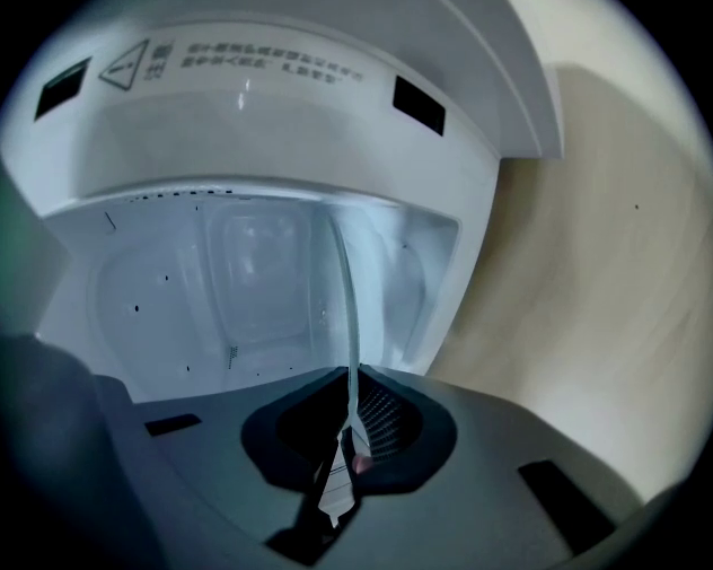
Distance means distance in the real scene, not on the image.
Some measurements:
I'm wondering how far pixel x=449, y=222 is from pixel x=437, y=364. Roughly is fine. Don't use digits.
Twelve centimetres.
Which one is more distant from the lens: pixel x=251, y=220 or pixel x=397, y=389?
Pixel x=251, y=220.
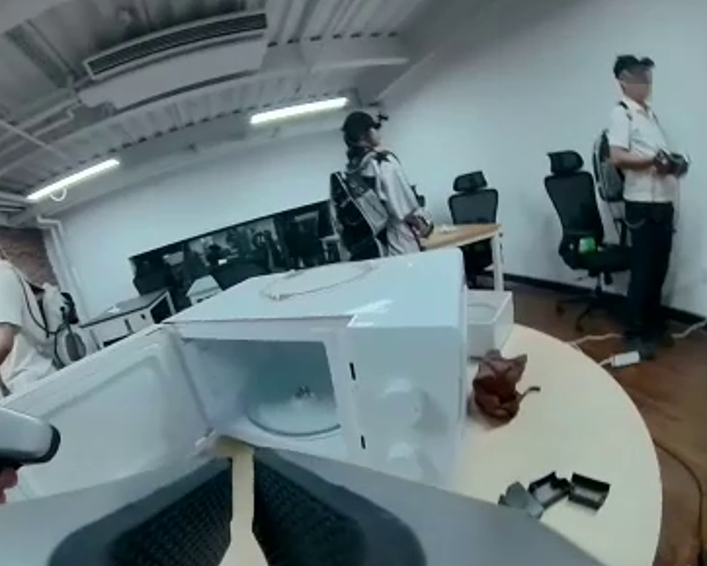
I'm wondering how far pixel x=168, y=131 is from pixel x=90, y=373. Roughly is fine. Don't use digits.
Four hundred nineteen centimetres.
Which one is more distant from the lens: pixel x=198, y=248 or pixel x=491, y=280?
Pixel x=198, y=248.
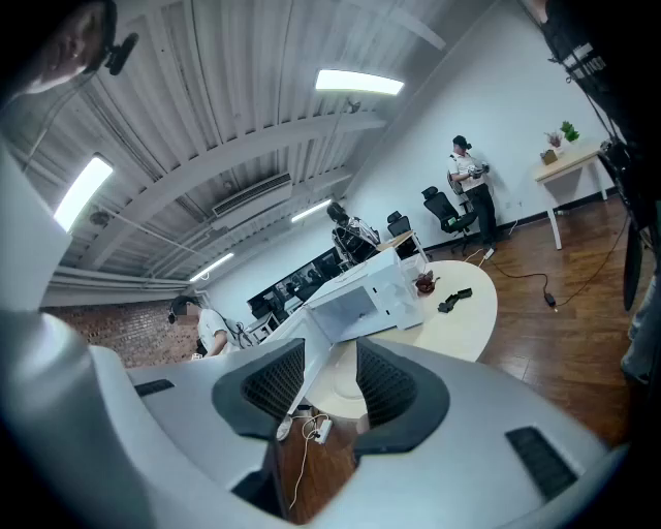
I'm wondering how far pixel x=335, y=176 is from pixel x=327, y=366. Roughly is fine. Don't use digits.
Four hundred three centimetres.
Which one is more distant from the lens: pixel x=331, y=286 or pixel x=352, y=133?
Pixel x=352, y=133.
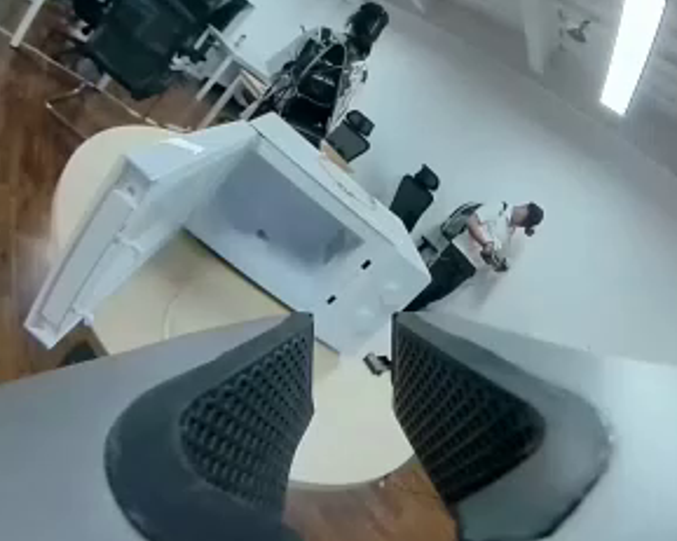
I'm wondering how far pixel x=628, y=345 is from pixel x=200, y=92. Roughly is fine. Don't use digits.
Four hundred ninety-eight centimetres.
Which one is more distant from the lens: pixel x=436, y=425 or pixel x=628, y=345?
Pixel x=628, y=345.
